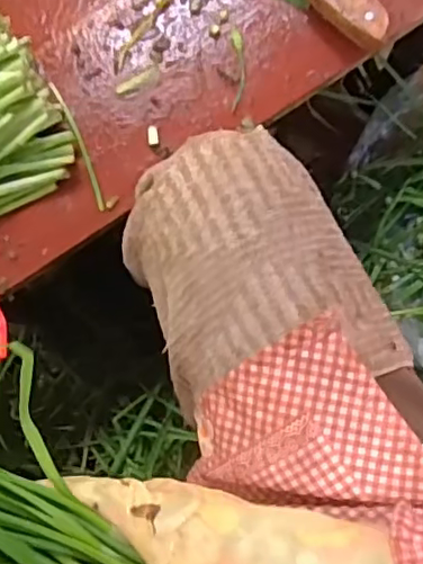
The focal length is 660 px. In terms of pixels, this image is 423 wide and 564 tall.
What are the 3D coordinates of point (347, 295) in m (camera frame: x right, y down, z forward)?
(0.076, 0.010, 0.370)

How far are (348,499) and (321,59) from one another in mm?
327

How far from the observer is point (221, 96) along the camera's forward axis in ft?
1.661

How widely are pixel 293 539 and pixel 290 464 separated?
70mm

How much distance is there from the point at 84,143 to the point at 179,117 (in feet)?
0.233

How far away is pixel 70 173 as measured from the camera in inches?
19.48

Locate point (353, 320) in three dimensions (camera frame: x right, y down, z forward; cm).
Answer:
(7.9, 2.3, 36.4)

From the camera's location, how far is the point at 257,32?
1.675 feet

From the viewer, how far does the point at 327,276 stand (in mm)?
370

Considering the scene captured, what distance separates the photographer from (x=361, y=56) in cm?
51.1

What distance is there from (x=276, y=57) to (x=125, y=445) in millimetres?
389

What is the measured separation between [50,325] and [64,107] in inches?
11.80

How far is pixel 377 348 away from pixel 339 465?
69 mm

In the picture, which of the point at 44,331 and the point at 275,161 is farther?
the point at 44,331

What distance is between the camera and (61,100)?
503 millimetres

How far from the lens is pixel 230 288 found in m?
0.364

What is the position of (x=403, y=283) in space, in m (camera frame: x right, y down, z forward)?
(0.194, 0.005, 0.666)

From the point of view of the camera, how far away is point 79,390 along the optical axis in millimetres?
699

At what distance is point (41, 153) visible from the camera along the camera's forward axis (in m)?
0.480
